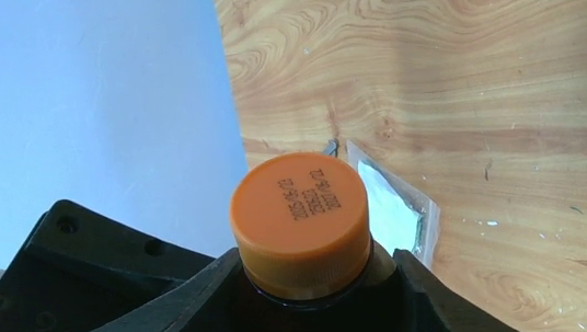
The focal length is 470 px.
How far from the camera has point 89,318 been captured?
0.18 meters

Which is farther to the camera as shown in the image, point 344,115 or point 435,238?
point 344,115

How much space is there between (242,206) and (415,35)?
26.1cm

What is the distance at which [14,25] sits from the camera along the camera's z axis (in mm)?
690

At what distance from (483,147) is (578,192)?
68mm

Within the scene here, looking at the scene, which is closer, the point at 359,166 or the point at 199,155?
the point at 359,166

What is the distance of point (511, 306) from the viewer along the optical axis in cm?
29.0

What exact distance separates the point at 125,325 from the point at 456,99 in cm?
26.4

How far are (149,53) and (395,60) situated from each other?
1.655 ft

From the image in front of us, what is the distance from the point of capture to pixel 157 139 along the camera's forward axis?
76.5 centimetres

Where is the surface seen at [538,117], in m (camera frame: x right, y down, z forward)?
(0.133, -0.026, 0.246)

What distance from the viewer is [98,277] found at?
0.18m

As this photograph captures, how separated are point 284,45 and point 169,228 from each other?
0.39 meters

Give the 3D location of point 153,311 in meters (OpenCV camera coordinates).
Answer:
(-0.027, 0.029, 0.094)

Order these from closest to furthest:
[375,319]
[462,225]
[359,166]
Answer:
[375,319], [462,225], [359,166]

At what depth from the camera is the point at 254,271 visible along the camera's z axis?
0.10 meters

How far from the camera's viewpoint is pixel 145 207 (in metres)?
0.77

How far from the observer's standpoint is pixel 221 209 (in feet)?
2.65

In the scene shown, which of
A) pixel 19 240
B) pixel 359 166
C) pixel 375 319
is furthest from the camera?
pixel 19 240

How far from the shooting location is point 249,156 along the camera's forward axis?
2.452 feet

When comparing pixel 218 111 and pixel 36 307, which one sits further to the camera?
pixel 218 111

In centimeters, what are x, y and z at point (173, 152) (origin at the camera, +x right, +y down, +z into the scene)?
(-18.8, -2.0, 77.5)

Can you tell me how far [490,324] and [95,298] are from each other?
153 mm
